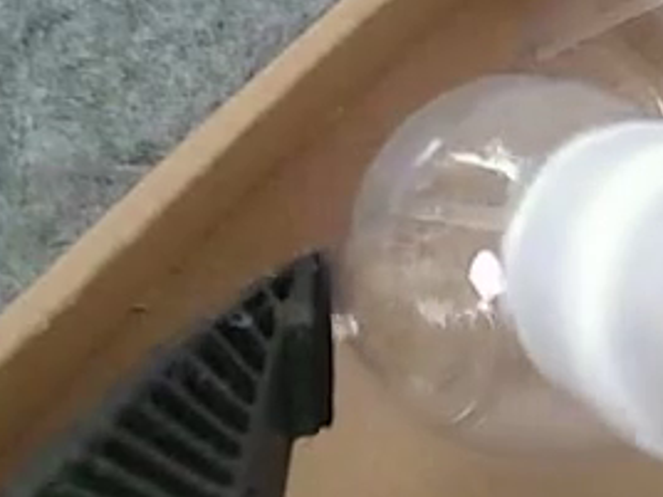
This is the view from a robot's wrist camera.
Query: Which object lies further away from the lens, the point at (241, 127) or the point at (129, 441)?
Result: The point at (241, 127)
Query: Which is the closer of the two, the point at (347, 75) or the point at (453, 53)?
Result: The point at (347, 75)
Query: Roughly how far is the point at (70, 142) from the point at (359, 443) in the actual scene?
Result: 8.0 cm
Query: the depth at the point at (359, 443)?
Result: 21.7 cm
Query: What's the length of the vector from the point at (453, 53) to the point at (347, 75)?
Result: 4.1 cm
Query: Looking at this photo, what's the depth of the point at (70, 142)?
Result: 22.1 cm
Query: Would the point at (107, 77) be more than 40 cm from the camera in this shot?
Result: No
Query: What's the as-the-crow-flies distance from the point at (241, 127) to the point at (107, 77)?
Result: 5.8 cm
